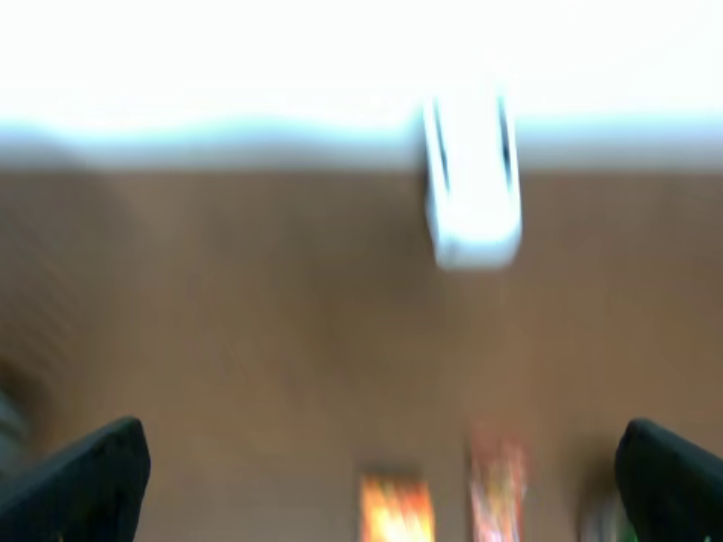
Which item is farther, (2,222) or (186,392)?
(2,222)

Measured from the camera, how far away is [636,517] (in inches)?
3.40

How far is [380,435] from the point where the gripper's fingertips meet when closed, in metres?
0.35

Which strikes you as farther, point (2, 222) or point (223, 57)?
point (2, 222)

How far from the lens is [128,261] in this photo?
49.7 cm

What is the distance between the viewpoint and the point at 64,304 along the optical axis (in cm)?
47.1

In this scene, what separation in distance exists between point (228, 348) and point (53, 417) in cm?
15.3

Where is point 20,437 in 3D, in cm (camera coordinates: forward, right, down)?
(41.3, -28.4, 13.8)

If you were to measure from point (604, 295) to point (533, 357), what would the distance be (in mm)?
113

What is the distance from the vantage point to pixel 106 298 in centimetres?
47.7

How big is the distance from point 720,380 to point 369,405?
35.1cm

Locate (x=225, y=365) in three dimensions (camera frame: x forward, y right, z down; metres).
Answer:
(0.452, -0.124, 0.086)

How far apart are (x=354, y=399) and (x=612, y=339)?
267 millimetres

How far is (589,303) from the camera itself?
1.649 feet

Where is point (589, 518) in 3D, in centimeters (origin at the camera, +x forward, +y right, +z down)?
(40.5, 19.4, 21.0)

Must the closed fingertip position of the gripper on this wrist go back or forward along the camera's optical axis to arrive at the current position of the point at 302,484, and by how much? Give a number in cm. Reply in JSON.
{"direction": "forward", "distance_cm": 31.2}

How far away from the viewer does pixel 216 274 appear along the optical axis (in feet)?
1.63

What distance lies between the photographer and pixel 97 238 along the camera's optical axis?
0.51m

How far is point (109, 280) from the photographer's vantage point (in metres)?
0.49

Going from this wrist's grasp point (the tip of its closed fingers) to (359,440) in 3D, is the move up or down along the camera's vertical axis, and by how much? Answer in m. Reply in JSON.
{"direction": "down", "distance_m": 0.114}

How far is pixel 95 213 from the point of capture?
1.713 feet

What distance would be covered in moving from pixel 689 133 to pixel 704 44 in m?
0.14

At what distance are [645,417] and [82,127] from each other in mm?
644

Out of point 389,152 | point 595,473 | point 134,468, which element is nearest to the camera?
point 134,468

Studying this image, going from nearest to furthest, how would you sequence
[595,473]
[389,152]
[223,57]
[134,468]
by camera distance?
1. [134,468]
2. [595,473]
3. [223,57]
4. [389,152]

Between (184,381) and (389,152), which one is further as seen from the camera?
(389,152)

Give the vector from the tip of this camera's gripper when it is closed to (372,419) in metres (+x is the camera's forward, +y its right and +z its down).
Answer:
(0.341, 0.008, 0.098)
